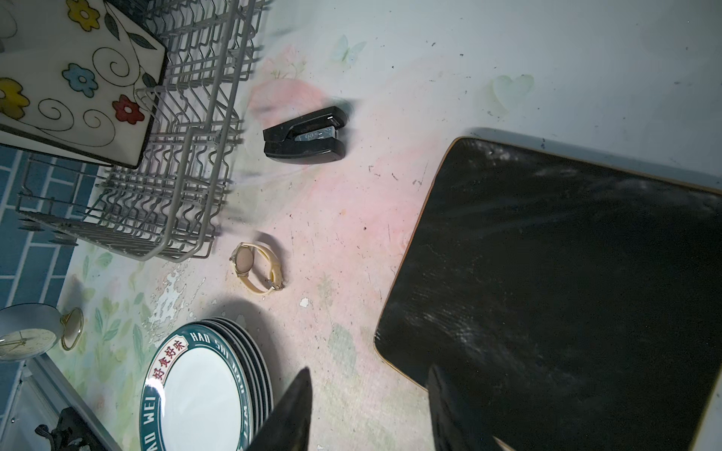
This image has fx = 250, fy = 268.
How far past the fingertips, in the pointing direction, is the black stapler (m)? 0.238 m
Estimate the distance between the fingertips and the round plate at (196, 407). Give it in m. 0.319 m
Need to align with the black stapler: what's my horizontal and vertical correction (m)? 0.073 m left; 0.046 m up
